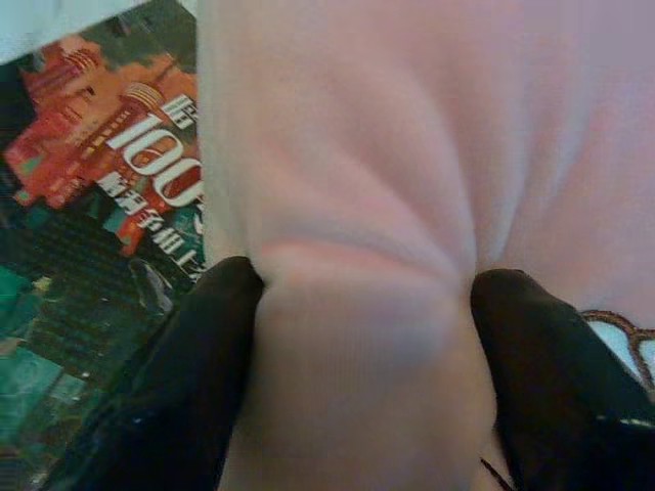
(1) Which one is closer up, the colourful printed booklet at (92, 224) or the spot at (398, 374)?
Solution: spot at (398, 374)
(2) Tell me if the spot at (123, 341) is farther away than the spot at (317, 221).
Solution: Yes.
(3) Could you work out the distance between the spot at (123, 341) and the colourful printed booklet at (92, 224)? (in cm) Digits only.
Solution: 4.6
